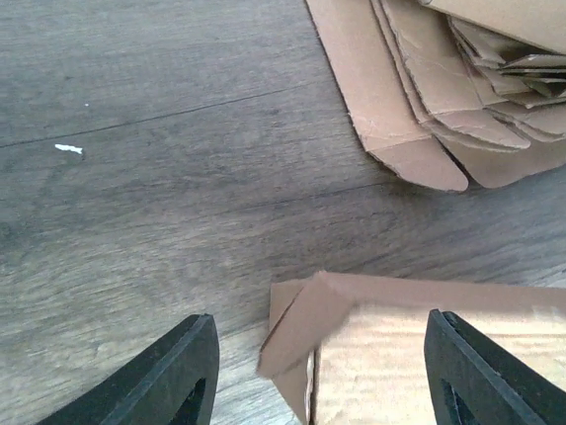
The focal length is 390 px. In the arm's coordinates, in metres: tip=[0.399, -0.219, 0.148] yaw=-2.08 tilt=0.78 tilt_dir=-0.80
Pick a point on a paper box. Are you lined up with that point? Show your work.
Paper box: at (343, 347)
Where the gripper would land, going straight down: (257, 324)
Offset right in the picture ≈ 0.020 m
Offset up in the picture ≈ -0.006 m
Picture right, in the arm's axes = (cos(yaw), sin(yaw)) = (cos(-2.08), sin(-2.08)) = (-0.487, -0.873)
Picture up, in the arm's axes = (-sin(yaw), cos(yaw)) = (0.873, -0.487)
Move = offset right × picture right + offset up × picture up = 0.020 × (-0.487, -0.873) + (-0.006) × (0.873, -0.487) = (-0.015, -0.015) m
Goal = tip + move = (0.399, -0.219) + (-0.015, -0.015) = (0.384, -0.234) m
Length of the move = √((-0.015)² + (-0.015)²) = 0.021 m
Lined up (within 0.02 m)? 0.021 ≥ 0.02, so no
